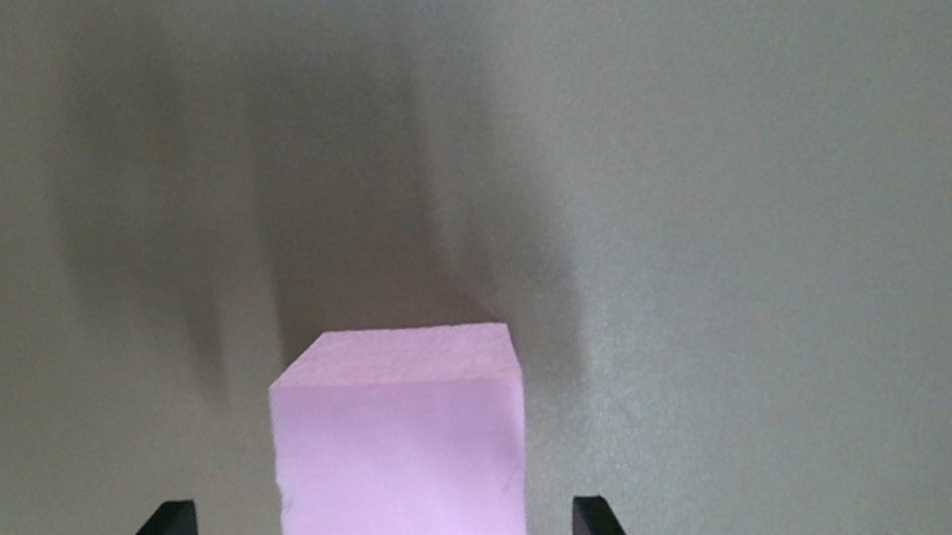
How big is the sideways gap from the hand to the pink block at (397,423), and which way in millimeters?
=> 4 mm to the right.
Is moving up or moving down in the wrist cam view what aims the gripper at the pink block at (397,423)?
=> Up.
